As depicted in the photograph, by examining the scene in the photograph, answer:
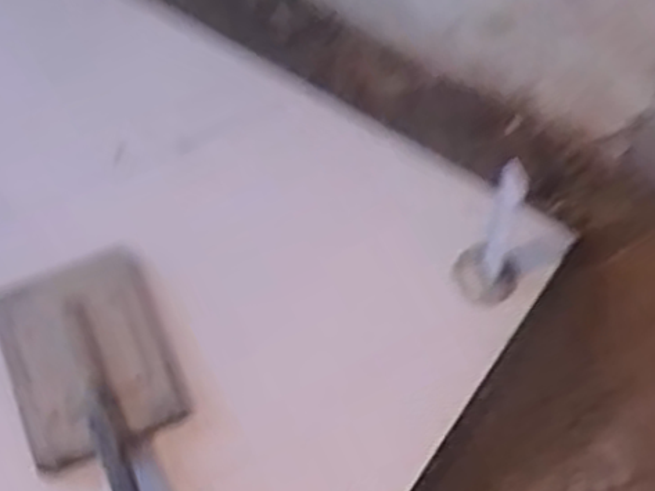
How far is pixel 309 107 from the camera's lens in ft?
3.683

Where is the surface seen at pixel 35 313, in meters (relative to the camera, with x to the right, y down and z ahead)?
(-0.276, 0.064, 0.928)

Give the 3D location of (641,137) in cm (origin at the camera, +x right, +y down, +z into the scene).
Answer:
(31.9, -11.0, 99.8)

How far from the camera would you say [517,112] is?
1.064 metres

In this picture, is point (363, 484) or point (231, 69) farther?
point (231, 69)

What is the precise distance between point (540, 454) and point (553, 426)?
0.029 metres

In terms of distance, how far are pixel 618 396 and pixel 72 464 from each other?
0.514 m

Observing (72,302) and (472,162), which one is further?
(472,162)

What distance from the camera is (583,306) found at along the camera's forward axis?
0.966 m

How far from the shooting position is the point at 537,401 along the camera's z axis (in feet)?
3.069

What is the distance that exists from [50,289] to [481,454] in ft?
1.438

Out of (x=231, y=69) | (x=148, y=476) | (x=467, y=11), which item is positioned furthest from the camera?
(x=231, y=69)

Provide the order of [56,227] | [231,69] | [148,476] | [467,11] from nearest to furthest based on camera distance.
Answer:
[148,476]
[467,11]
[231,69]
[56,227]

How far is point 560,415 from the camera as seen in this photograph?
93.0 cm

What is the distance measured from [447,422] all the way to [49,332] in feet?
1.262

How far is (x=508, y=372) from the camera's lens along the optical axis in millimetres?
942

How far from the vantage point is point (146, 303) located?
0.970 meters

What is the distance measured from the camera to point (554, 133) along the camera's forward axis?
1055mm

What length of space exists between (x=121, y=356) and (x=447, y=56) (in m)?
0.469

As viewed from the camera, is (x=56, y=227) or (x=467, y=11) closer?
(x=467, y=11)

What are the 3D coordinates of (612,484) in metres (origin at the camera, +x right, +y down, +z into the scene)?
(0.266, 0.224, 0.909)

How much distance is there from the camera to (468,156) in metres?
1.133

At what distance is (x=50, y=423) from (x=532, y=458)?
0.451 m
